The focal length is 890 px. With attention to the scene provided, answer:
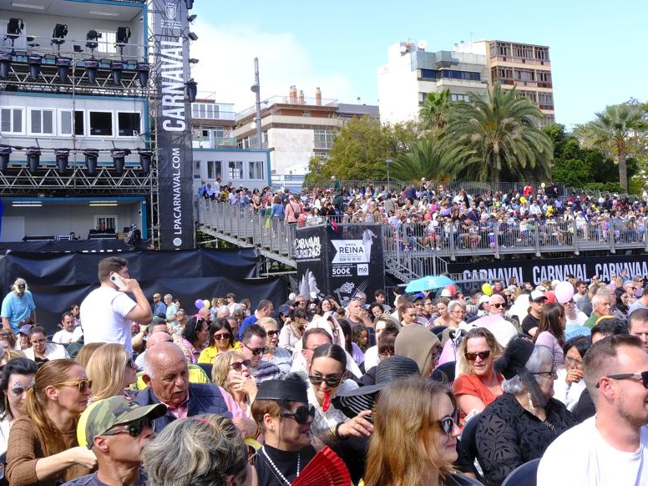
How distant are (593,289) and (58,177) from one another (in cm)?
2635

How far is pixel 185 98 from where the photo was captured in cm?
3489

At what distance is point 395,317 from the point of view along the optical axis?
12.9 m

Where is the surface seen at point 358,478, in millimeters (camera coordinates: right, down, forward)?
(177, 1140, 4448)

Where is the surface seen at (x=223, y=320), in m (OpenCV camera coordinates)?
(-1.06, 0.81, 9.79)

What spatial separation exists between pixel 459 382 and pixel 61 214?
33567 millimetres

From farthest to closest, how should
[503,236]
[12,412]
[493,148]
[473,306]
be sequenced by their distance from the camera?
[493,148]
[503,236]
[473,306]
[12,412]

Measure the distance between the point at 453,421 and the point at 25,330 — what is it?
10762mm

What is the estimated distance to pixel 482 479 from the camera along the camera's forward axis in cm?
494

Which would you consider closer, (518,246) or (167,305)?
(167,305)

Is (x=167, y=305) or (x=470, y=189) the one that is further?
(x=470, y=189)

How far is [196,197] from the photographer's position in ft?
123

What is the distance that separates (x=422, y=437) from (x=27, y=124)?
3519 centimetres

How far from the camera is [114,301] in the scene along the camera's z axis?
7.55 meters

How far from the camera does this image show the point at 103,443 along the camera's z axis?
3.74 m

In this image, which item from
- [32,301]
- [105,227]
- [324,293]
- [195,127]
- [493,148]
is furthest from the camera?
[195,127]

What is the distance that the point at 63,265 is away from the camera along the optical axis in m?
21.6

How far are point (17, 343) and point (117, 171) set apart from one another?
2591cm

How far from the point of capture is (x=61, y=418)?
4.71 metres

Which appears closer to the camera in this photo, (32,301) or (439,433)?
(439,433)

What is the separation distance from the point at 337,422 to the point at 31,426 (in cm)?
153

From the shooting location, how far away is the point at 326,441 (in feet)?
14.0

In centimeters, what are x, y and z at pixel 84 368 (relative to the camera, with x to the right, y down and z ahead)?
(-126, 66, 496)
